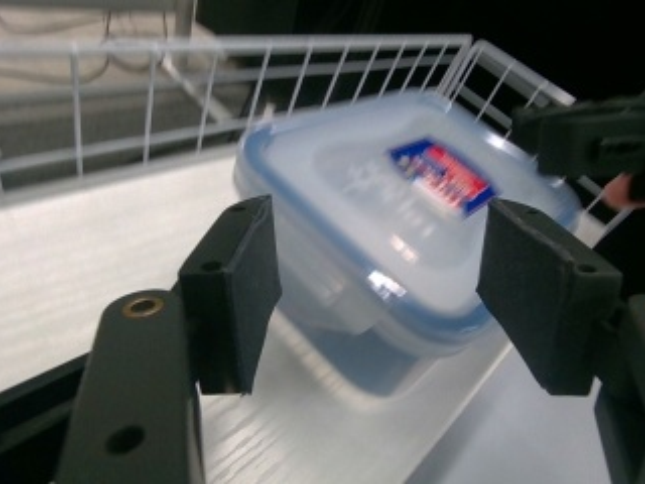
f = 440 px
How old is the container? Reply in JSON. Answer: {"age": null, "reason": "The container's age can't be told from the photo."}
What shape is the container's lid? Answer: The lid is a rectangle with rounded corners.
I want to know how far the point at [226, 309] is from the camera. Roughly is fine. Answer: 8cm
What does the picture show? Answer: A black gripper is positioned around a clear plastic food container with a blue-edged lid, on a white surface with a white wire rail behind it.
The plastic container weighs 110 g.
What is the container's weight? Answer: The container weighs 110 g.
The point at [37, 408] or the shelf seen at [47, 273], which one's closer? Answer: the point at [37, 408]
Ranking the point at [553, 164] and the point at [265, 458] by distance from the camera, which comes out farther? Answer: the point at [265, 458]
What depth does the camera see the point at [148, 238] at? Roughly is fine. Answer: 41cm
